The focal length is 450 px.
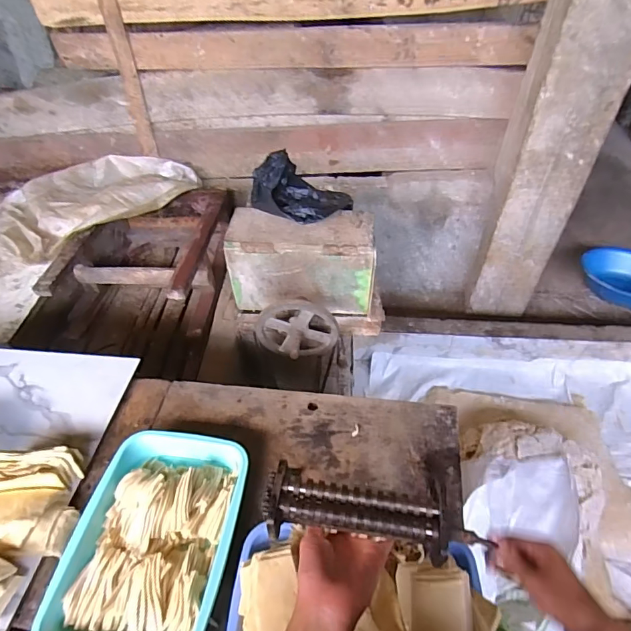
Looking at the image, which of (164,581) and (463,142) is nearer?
(164,581)

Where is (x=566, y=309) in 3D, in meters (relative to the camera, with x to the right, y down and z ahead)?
(1.187, -0.030, 2.117)

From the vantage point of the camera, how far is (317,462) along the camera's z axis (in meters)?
0.727

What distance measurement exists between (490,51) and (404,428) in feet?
4.276

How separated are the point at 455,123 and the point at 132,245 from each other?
4.243ft

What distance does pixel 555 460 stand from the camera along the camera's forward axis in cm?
133.3

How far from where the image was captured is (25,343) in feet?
4.122

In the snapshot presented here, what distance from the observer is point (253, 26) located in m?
1.418

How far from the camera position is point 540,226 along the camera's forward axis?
5.395 feet

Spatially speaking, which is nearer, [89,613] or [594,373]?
[89,613]

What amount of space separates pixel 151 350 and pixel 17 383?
55.3cm

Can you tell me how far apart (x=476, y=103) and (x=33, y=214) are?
1.594 metres

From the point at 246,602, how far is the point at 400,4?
157.7cm

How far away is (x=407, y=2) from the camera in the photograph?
1.359 metres

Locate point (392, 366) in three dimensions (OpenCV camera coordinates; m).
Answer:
(0.309, 0.205, 1.791)

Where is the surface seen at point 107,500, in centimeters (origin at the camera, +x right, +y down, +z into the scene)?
(-31.6, 28.0, 67.9)

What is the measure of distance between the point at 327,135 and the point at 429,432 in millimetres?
1276

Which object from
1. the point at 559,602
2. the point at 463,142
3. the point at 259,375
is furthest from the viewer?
the point at 463,142

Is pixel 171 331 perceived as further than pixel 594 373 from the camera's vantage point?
No

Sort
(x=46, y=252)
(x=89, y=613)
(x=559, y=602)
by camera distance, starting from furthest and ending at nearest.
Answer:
1. (x=46, y=252)
2. (x=89, y=613)
3. (x=559, y=602)

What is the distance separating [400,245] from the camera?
6.308ft

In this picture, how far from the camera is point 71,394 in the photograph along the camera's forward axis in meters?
0.841

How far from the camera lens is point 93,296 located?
1.510 meters
